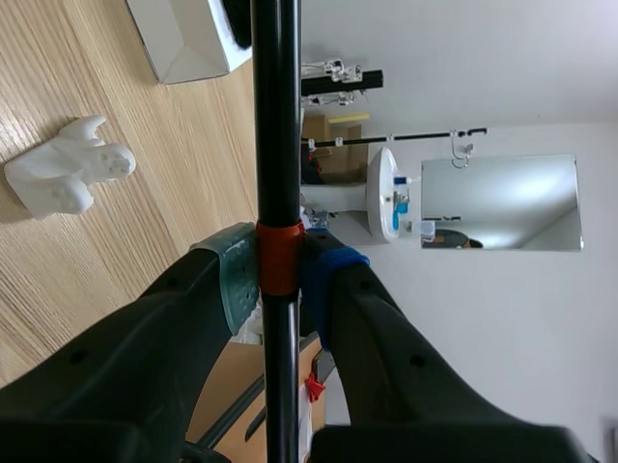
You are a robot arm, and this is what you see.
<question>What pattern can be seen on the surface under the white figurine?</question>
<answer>It has a light brown wood grain with fine streaks.</answer>
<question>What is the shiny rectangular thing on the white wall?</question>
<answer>A mirror</answer>
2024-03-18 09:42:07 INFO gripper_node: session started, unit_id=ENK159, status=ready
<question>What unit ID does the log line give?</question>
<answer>ENK159</answer>
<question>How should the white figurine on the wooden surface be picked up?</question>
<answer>Grip it gently around its main body, so that the small parts sticking out aren't strained.</answer>
<question>What's the as-the-crow-flies distance from the rod at column 278, row 116 to the surface at column 476, row 119?</question>
<answer>From the rod at column 278, row 116 to the surface at column 476, row 119 it is 8.7 feet.</answer>
